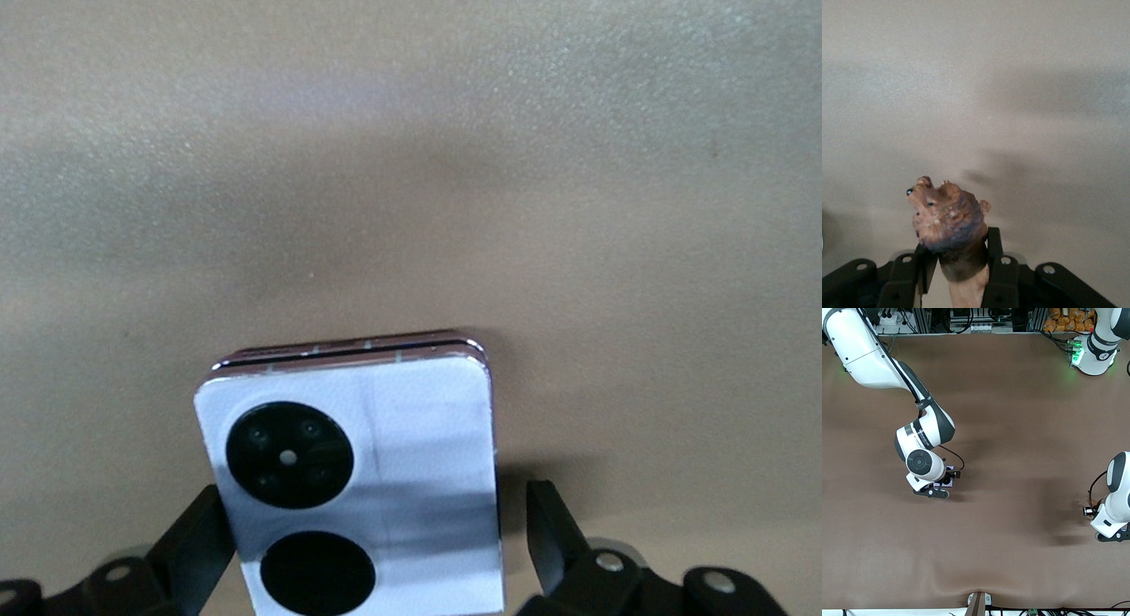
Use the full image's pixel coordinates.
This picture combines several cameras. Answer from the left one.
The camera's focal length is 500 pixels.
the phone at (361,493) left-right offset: Left: 0.3 centimetres
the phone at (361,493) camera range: 12.8 centimetres
